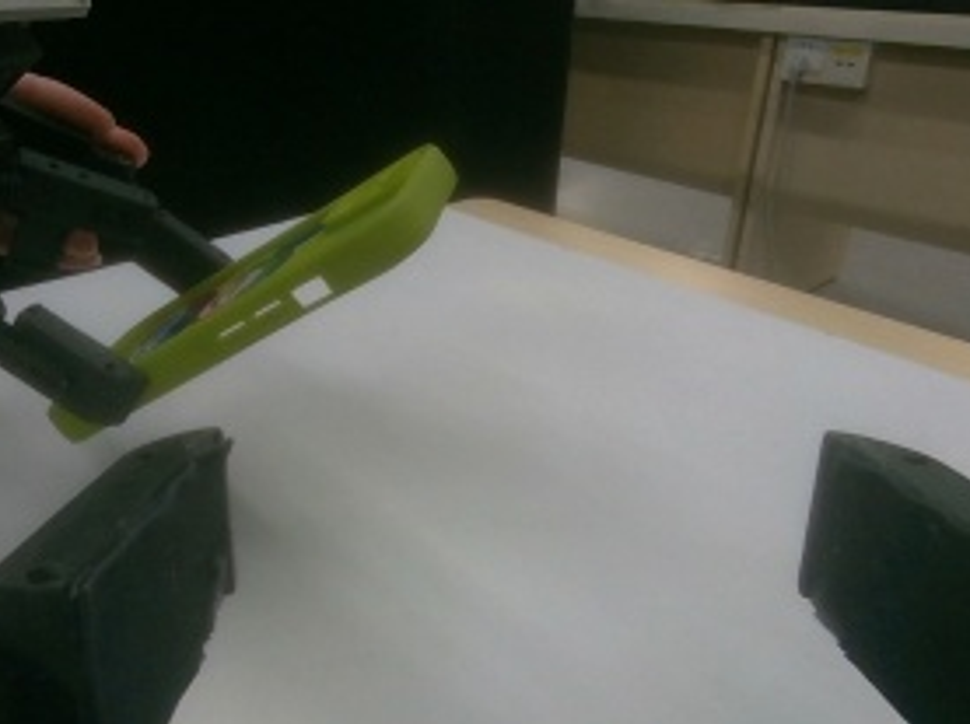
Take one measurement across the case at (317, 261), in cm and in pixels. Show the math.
Actual size ≈ 11.3 cm
Edge pixels: (142, 371), (454, 176)
Size in the image = sqrt((454 - 142)^2 + (371 - 176)^2) = 368 px
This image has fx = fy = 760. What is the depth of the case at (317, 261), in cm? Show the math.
Depth = focal length * actual size / size in the image = 760 * 11.3 / 368 = 23.3 cm
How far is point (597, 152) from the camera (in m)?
1.973
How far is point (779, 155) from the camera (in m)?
1.639
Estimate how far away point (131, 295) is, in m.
0.492
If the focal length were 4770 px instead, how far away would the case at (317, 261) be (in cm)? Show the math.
Depth = focal length * actual size / size in the image = 4770 * 11.3 / 368 = 146.5 cm
